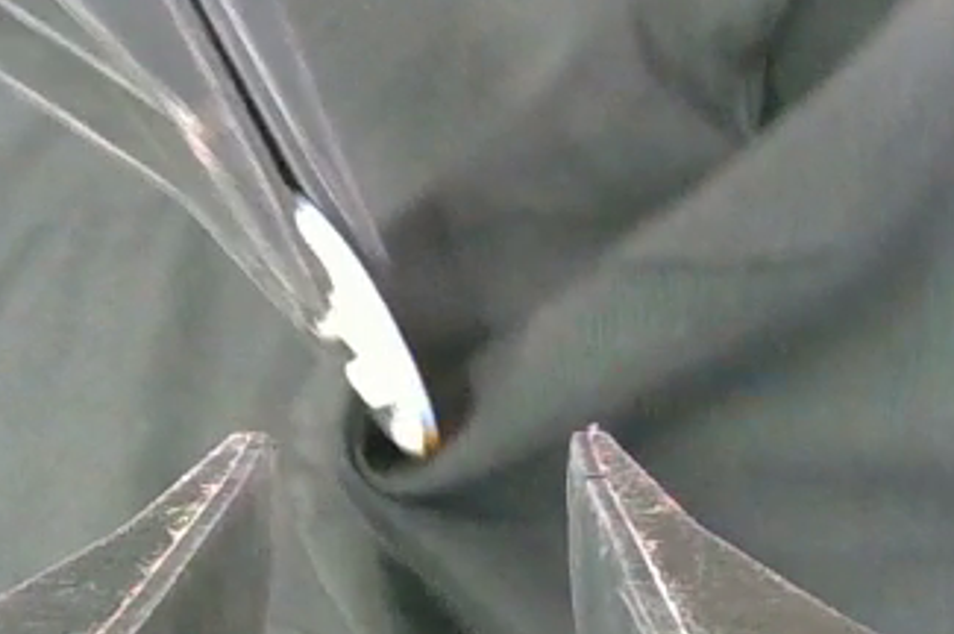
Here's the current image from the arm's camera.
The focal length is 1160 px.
depth to the black cloth at column 923, row 324: 17 centimeters
